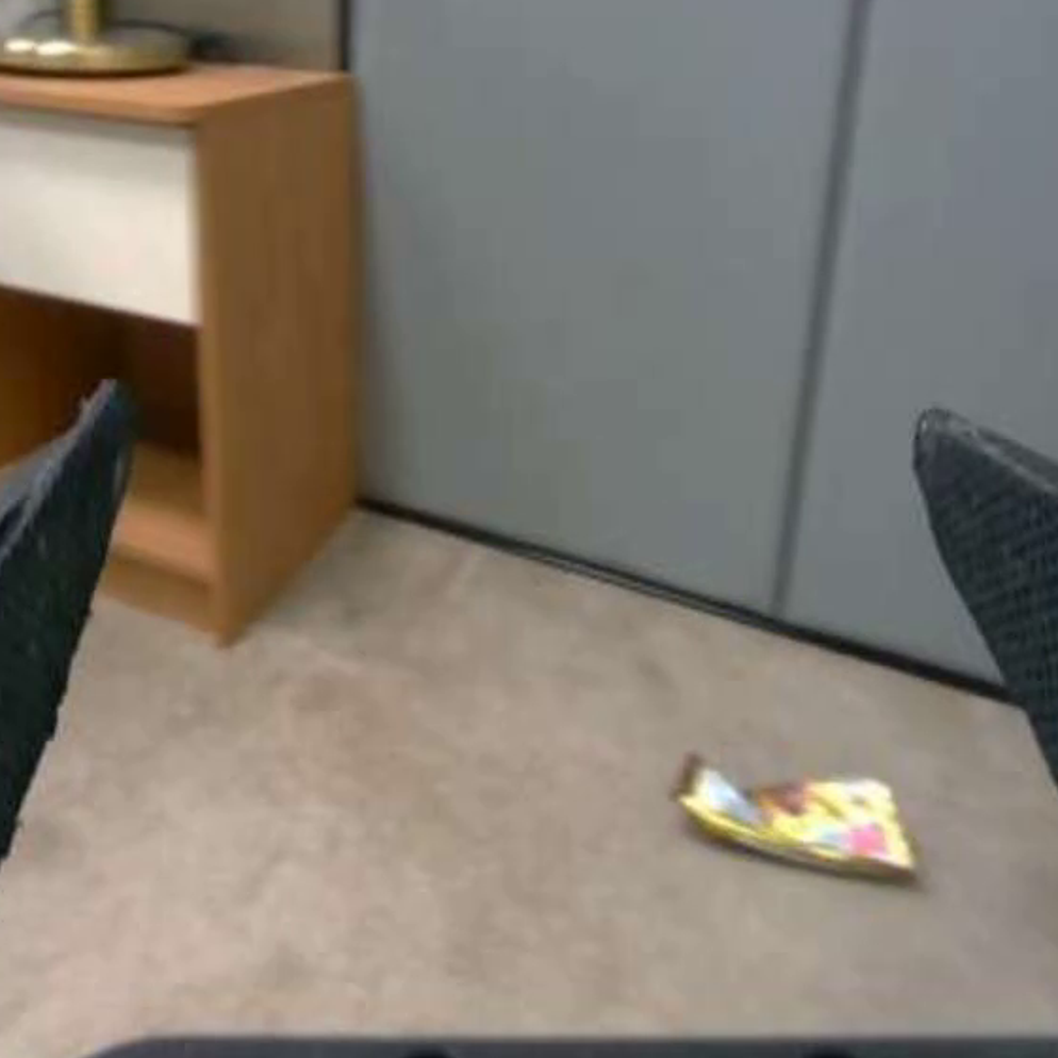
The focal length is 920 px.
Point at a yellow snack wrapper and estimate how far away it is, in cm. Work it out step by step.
Position in the image: (804, 821)
Edges: (678, 804), (903, 832)
Size in pixels = sqrt((903 - 678)**2 + (832 - 804)**2) = 227 px
Actual size ~ 19.2 cm
Distance = focal length * actual size / size in pixels = 920 * 19.2 / 227 = 77.8 cm
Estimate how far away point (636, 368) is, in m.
1.06
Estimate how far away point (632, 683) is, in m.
0.97
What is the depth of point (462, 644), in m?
1.02
